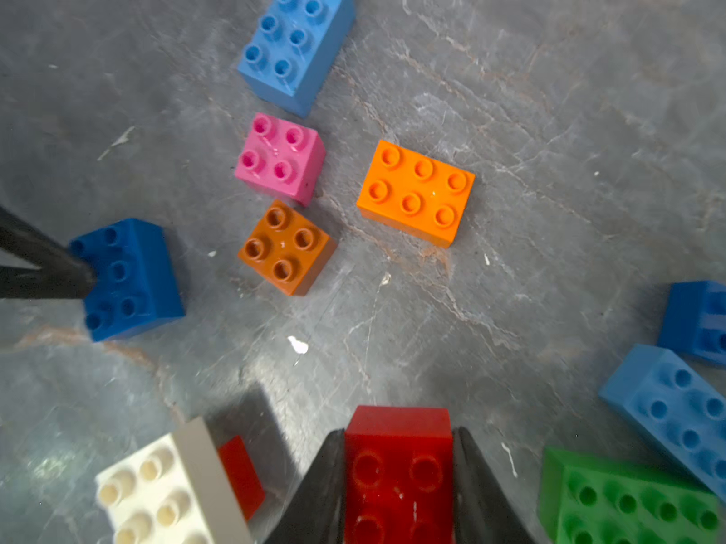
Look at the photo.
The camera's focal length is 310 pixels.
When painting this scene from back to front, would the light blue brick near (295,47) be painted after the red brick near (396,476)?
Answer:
no
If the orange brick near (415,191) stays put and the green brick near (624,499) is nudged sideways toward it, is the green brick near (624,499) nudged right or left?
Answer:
left
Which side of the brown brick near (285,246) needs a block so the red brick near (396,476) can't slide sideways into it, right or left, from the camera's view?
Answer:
right
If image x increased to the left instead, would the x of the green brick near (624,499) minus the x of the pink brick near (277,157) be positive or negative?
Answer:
negative
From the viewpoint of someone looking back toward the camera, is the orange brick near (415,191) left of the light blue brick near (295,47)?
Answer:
yes
